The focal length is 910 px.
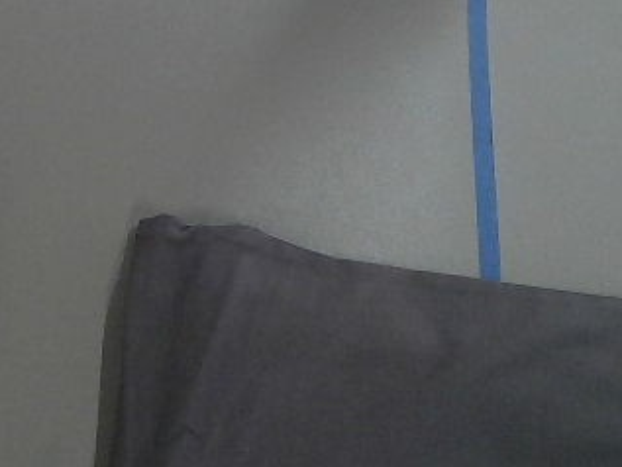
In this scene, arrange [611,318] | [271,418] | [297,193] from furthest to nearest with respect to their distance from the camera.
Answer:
[611,318] → [297,193] → [271,418]

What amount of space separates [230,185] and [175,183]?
0.02m

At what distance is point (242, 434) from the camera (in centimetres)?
33.2

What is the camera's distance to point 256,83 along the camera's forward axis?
1.263ft

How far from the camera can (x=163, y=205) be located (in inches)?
13.91

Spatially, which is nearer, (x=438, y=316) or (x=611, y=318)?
(x=438, y=316)

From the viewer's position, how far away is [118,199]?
346mm

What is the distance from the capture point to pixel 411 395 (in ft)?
1.19

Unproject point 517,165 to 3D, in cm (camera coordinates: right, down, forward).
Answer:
(9.2, -3.0, 42.0)

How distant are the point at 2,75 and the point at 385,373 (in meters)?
0.19

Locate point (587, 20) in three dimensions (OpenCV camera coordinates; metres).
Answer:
(0.135, -0.105, 0.465)

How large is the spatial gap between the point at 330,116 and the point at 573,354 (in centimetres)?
14.3

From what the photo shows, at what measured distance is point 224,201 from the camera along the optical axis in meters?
0.36

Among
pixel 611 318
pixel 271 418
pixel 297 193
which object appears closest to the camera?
pixel 271 418

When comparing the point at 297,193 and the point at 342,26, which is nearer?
the point at 297,193

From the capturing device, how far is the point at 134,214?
0.35m

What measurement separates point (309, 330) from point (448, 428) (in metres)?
0.07

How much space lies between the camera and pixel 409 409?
36.0cm

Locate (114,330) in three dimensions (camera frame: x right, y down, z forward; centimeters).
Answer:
(-7.2, 3.6, 32.9)

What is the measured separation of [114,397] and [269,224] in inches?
3.68

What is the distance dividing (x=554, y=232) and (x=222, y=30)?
0.558 ft

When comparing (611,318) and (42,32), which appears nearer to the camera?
(42,32)

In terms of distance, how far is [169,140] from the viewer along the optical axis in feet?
1.19
